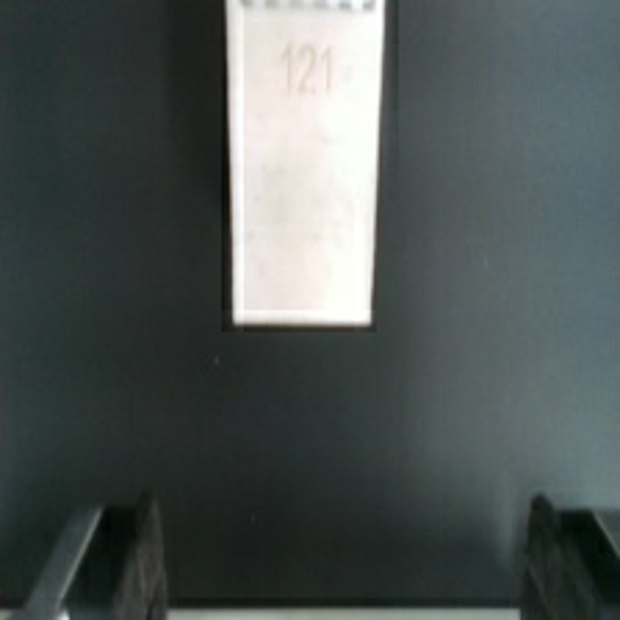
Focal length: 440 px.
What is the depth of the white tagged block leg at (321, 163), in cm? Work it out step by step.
Real span ~ 2.9 cm
Edges: (233, 163), (377, 163)
Span in the image = 377 - 233 = 144 px
Distance = focal length * real span / span in the image = 440 * 2.9 / 144 = 8.9 cm
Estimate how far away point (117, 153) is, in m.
0.117
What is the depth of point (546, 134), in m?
0.124
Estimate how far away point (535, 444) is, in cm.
14.3
